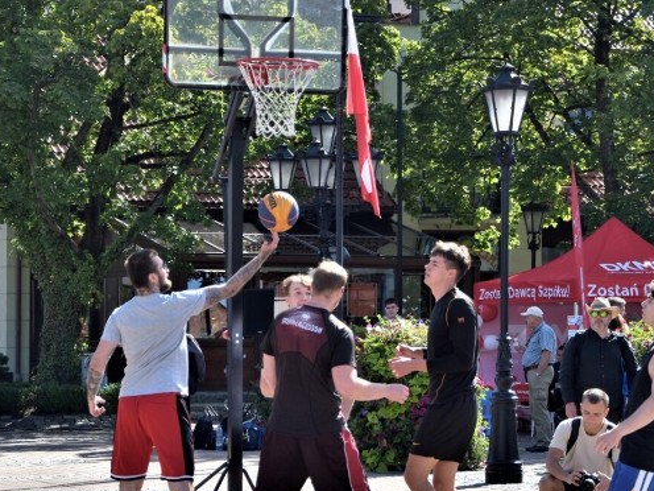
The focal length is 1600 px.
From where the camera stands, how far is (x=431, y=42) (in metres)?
32.5

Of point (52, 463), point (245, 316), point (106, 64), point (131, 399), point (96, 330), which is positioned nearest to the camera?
point (131, 399)

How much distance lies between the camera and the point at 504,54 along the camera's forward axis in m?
31.6

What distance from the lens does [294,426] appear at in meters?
8.48

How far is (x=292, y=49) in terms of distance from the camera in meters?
11.4

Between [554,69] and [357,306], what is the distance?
23.6 feet

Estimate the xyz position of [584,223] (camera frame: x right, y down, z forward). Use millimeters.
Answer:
(5225, -438, 32810)

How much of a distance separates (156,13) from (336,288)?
66.1 ft

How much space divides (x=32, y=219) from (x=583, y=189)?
39.7ft

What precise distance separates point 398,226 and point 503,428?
16374 mm

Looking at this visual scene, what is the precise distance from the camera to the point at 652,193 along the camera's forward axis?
103 feet

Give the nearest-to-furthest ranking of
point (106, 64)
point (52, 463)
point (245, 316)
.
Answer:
point (245, 316) < point (52, 463) < point (106, 64)

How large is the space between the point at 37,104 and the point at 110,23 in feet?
6.33

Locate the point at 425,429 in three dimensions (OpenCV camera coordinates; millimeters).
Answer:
(542, 1015, 8850)

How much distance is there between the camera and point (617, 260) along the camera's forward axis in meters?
24.1

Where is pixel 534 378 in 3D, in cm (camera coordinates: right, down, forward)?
(259, 165, 2006)

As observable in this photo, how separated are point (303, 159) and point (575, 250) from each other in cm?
411

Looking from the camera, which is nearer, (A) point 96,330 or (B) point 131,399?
(B) point 131,399

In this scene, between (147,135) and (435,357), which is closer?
(435,357)

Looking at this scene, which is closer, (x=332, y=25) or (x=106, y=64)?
(x=332, y=25)

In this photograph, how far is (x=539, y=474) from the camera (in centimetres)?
1633

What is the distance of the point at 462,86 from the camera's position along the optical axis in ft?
107

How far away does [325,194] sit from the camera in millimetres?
23080
